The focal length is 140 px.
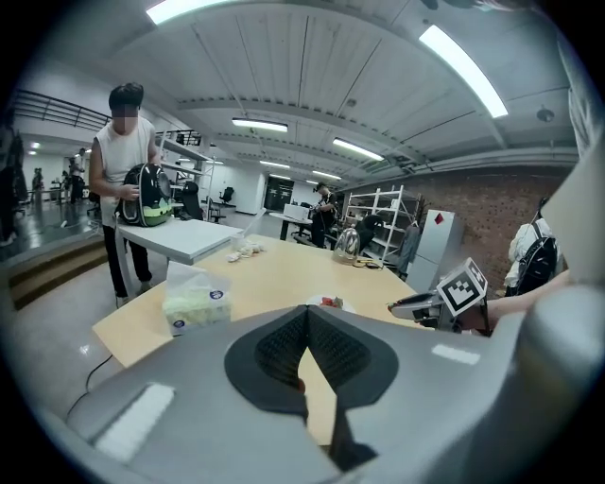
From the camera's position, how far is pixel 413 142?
2143 millimetres

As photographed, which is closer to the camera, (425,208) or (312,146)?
(425,208)

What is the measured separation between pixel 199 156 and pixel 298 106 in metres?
2.546

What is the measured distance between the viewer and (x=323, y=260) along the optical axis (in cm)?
81.4

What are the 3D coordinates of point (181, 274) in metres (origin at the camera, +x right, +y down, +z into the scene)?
(-0.218, 0.065, 0.204)

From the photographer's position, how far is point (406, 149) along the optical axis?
7.853 feet

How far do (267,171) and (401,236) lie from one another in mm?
4938

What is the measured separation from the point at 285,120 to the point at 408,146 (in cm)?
274.9

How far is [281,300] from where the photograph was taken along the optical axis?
0.402 m

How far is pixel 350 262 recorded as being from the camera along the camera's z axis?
2.682 feet

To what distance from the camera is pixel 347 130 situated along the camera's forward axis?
2321 millimetres

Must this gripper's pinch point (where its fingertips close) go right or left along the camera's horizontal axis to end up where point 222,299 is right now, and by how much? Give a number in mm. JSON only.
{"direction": "left", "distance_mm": 170}

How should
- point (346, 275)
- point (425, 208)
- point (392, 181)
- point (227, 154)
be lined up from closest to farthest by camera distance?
point (346, 275)
point (425, 208)
point (392, 181)
point (227, 154)

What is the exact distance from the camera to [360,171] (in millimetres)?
4528

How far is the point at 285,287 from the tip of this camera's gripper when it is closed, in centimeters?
38.5

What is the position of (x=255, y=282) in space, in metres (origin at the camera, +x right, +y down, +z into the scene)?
(-0.167, 0.151, 0.462)

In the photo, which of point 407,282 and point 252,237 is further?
point 407,282

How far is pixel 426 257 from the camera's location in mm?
1941

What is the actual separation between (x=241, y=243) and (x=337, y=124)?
2.780 m

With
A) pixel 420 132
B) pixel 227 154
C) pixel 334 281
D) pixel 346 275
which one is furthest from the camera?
pixel 227 154

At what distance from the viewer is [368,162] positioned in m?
3.665

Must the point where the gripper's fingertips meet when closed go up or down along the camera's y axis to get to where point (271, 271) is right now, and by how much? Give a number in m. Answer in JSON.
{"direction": "down", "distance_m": 0.083}

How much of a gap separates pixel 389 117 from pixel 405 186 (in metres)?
2.084

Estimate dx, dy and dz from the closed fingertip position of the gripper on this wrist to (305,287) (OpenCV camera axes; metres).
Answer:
(-0.004, 0.127, 0.389)

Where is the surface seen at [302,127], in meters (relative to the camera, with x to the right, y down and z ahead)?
(-0.062, -2.571, 2.814)

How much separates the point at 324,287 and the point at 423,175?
12.815 feet

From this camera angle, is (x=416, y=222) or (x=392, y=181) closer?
(x=416, y=222)
